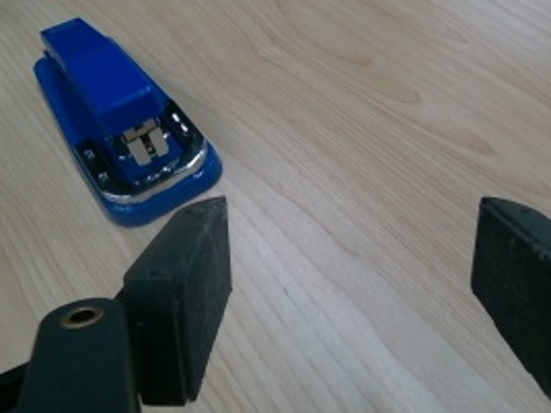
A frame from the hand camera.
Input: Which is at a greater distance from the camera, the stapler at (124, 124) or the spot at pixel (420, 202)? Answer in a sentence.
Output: The spot at pixel (420, 202) is more distant.
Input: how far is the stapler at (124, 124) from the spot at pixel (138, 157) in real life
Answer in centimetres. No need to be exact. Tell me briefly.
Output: 2 centimeters or so.
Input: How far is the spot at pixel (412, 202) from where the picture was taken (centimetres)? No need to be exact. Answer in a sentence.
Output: That's 21 centimeters.
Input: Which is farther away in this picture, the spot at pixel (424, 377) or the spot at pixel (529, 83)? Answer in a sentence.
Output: The spot at pixel (529, 83) is further.
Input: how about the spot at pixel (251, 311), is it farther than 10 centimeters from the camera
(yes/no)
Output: Yes
